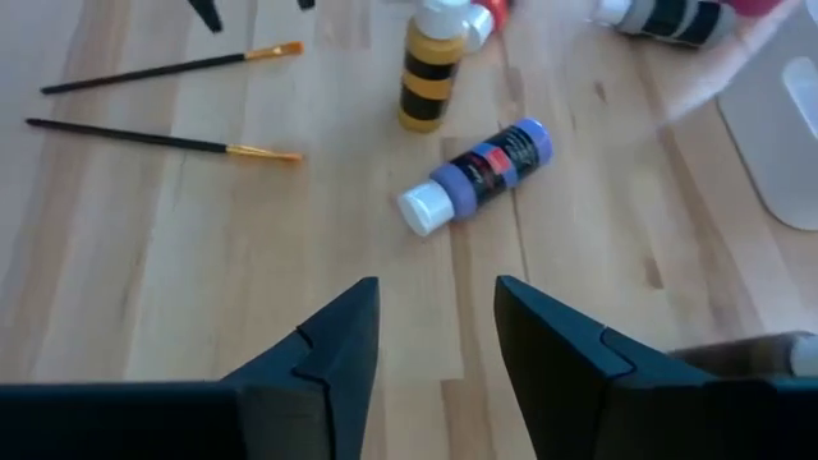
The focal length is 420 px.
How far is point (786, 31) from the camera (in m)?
0.259
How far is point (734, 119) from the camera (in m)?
0.302
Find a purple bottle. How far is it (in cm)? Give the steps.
Pixel: (487, 171)
Edge pixels: (462, 155), (491, 198)
Span in the image = √((491 - 462)² + (198 - 155)²) = 52 px
True span ≈ 3.1 cm
Distance from the camera = focal length · true span / span in the image = 420 · 3.1 / 52 = 25.0 cm
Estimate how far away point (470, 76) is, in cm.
30.9
